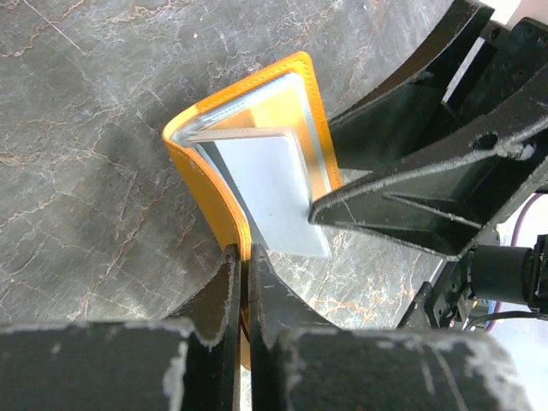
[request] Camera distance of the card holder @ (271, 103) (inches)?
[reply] 6.7 in
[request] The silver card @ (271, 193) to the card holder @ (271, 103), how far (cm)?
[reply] 4.1 cm
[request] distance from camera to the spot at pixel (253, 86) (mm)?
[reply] 168 mm
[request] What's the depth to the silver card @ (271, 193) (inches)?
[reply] 6.7 in
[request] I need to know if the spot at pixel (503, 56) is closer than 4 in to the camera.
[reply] no
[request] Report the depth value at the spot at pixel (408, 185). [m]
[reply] 0.169 m
